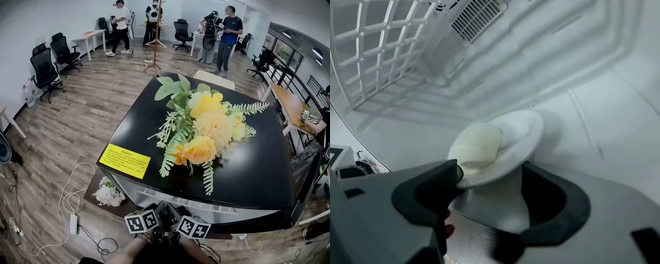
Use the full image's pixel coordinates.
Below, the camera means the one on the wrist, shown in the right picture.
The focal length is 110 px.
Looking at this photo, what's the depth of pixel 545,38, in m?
0.127 m
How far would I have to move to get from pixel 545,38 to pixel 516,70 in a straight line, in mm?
74 mm
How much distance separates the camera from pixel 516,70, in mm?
181 mm
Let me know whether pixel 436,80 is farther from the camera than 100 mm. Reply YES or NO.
YES
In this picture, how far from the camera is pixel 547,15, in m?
0.102 m
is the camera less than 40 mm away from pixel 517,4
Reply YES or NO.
NO
